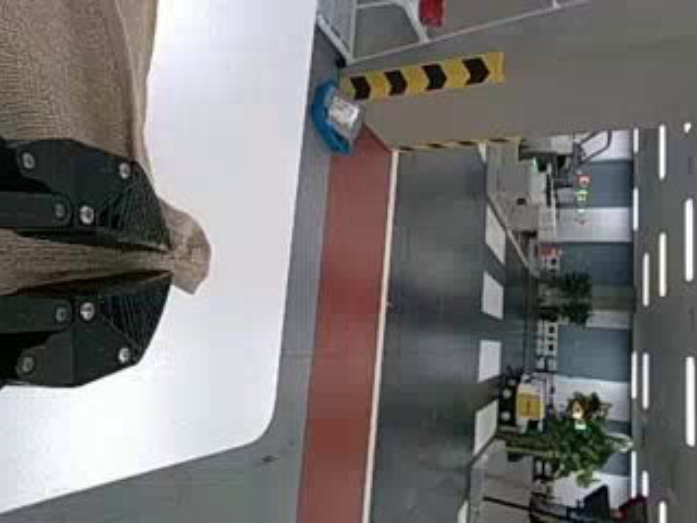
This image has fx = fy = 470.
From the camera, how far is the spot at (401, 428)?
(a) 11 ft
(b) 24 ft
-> (a) 11 ft
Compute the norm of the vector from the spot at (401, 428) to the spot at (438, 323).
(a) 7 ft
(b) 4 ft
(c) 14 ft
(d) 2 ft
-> (b) 4 ft
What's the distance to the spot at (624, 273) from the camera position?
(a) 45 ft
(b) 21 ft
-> (a) 45 ft
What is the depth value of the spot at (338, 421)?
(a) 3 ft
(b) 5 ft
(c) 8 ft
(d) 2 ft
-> (c) 8 ft
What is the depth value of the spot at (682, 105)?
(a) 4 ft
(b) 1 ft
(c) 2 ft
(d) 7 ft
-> (d) 7 ft
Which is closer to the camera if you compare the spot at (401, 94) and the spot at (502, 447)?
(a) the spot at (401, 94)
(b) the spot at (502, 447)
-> (a) the spot at (401, 94)
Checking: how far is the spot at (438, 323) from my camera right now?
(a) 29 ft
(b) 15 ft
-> (b) 15 ft
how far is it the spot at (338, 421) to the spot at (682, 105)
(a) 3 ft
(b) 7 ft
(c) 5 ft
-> (b) 7 ft
